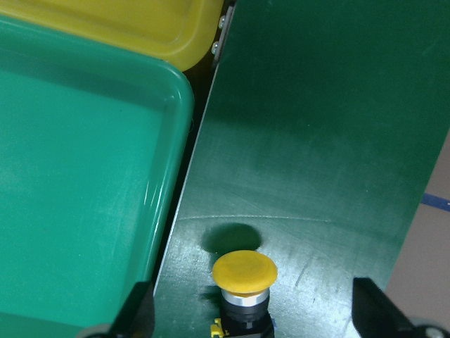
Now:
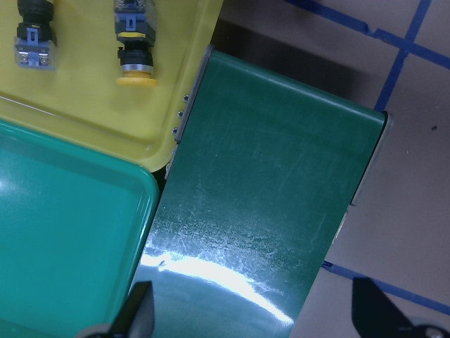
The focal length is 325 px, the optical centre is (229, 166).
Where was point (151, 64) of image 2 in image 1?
out of view
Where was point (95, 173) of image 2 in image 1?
[96, 85]
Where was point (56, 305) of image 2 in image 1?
[54, 281]
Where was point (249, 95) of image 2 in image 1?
out of view
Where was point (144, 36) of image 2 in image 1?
out of view
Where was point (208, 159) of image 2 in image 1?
[278, 26]
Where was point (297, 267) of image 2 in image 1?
[401, 178]
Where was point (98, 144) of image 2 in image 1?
[101, 35]
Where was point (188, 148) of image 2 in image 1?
[247, 10]
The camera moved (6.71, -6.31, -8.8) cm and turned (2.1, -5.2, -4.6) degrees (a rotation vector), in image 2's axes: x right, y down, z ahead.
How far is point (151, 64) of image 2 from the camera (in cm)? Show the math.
Same point in image 1: out of view, so can't triangulate
Estimated depth ≈ 30.0 cm
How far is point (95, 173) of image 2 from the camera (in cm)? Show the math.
Same point in image 1: (96, 85)
Lens distortion: small
With the camera's turn undone = (96, 85) rotated by (-2.1, 5.2, 4.6) degrees = (136, 91)
Parallax in y = 91 - 173 = -82 px
Pixels from centre = 91 - 166 = -75 px
Depth = (focal length × move down - pixels from centre × move ahead) / parallax = (325 × (-6.31) - (-75) × (-8.8)) / (-82) = (-2050.75 - 660) / (-82) = -2710.75 / (-82) = 33.1 cm
